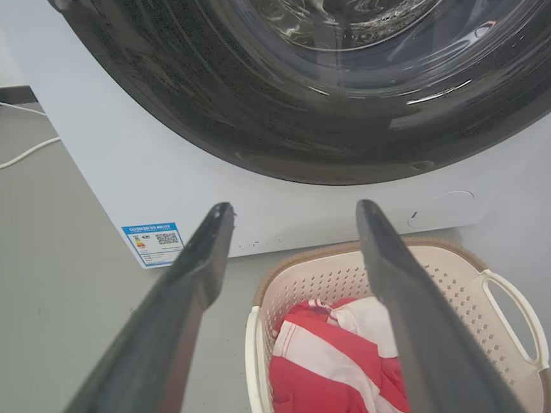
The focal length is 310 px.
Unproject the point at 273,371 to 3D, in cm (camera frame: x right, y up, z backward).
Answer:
(-0.2, -19.9, -38.6)

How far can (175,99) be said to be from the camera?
26.8cm

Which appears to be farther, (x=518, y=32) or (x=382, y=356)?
(x=382, y=356)

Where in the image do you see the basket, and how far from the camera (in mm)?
(459, 277), 416 mm

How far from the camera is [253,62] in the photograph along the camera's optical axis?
27.3 centimetres

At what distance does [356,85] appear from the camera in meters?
0.31

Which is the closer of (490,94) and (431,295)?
(431,295)

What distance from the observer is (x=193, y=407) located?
1.427ft

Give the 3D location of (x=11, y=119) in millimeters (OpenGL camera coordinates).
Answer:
(-719, 239, -876)

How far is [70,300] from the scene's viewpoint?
0.54 meters

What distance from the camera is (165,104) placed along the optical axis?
269mm

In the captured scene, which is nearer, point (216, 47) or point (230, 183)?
point (216, 47)

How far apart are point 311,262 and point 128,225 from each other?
0.829ft

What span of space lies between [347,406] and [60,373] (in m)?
0.41

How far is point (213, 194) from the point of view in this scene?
1.353ft

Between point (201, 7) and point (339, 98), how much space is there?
14.9cm

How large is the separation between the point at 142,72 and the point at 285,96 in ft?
0.41

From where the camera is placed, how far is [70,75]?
0.27 metres
